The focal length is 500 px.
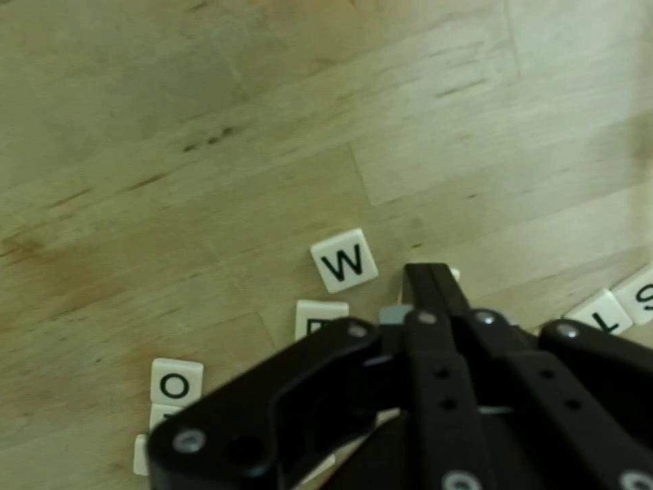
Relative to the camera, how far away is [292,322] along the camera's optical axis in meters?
0.183

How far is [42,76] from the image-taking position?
0.490 ft

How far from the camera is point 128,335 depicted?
18.4cm

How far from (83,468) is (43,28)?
0.555 ft

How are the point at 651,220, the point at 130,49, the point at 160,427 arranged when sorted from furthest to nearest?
the point at 651,220 > the point at 130,49 > the point at 160,427

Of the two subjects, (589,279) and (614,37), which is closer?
(614,37)

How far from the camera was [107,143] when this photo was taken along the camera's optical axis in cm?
15.7

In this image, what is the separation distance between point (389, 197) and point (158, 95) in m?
0.079

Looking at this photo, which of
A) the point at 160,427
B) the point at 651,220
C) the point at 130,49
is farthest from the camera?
the point at 651,220

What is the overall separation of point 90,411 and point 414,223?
0.145 m

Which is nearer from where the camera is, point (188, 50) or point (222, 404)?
point (222, 404)

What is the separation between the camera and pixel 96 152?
158 millimetres

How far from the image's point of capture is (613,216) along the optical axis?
0.169m

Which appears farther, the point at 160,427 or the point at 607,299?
the point at 607,299

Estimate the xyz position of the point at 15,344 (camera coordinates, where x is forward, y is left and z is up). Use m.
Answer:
(0.185, 0.114, -0.037)

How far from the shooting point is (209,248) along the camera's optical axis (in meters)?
0.171

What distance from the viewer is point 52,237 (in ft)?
0.555

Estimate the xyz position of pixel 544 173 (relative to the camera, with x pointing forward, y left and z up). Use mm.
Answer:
(163, -72, 23)

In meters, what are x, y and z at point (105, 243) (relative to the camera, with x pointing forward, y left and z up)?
(0.170, 0.075, 0.001)

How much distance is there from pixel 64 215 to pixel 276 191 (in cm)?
7.0

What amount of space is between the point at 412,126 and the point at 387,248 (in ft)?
0.138

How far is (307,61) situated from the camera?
0.488 ft

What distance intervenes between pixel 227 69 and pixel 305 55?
0.023 meters
